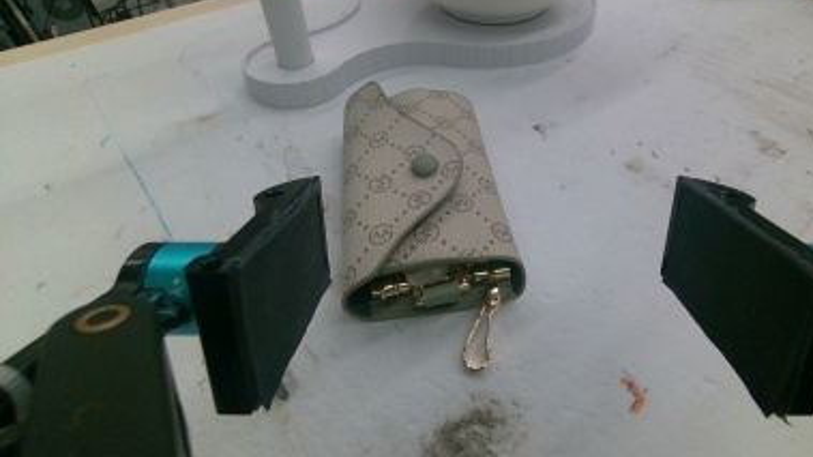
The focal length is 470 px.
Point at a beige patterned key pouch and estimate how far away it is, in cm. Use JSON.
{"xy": [430, 249], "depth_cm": 15.5}
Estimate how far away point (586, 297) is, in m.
0.172
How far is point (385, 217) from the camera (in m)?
0.160
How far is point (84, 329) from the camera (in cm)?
6.1
